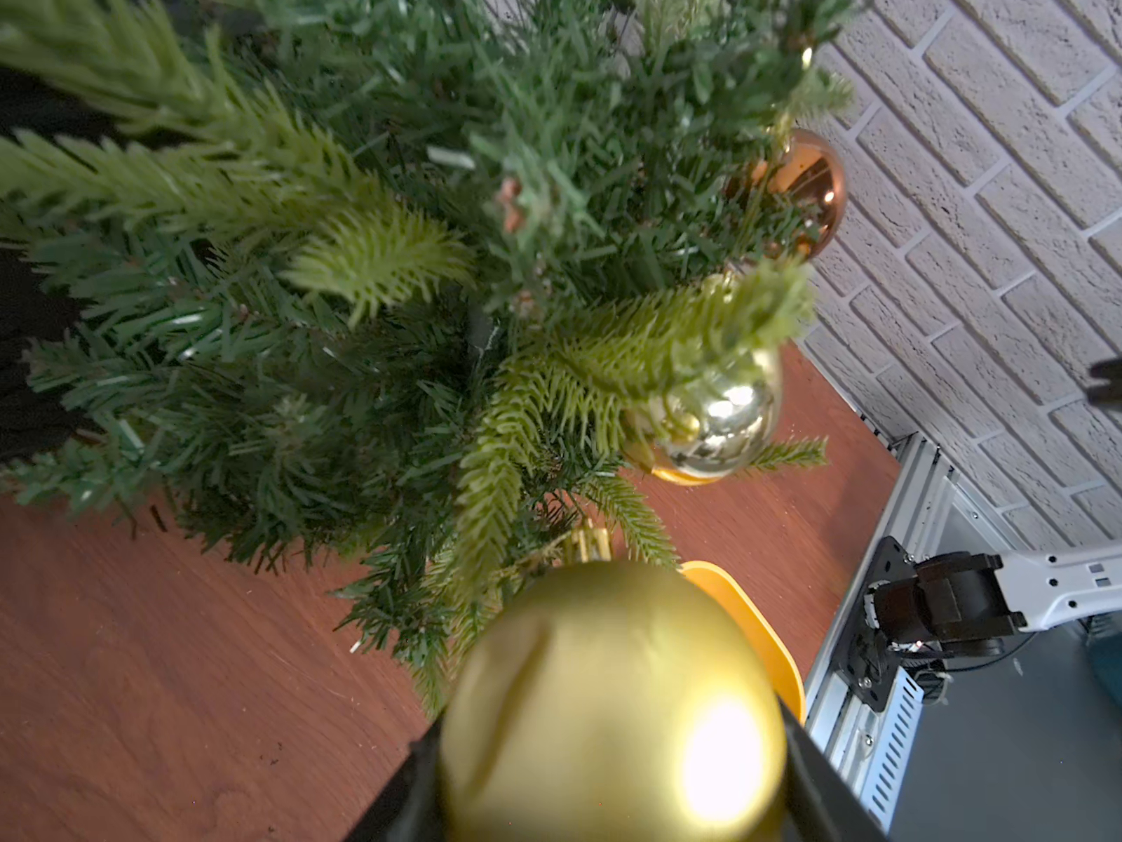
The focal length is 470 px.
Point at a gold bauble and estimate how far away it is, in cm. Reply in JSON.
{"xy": [615, 732], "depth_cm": 6.4}
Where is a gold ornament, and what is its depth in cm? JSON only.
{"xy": [732, 428], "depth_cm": 13.8}
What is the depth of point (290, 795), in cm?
29.4
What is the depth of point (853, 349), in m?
0.738
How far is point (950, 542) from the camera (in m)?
0.665
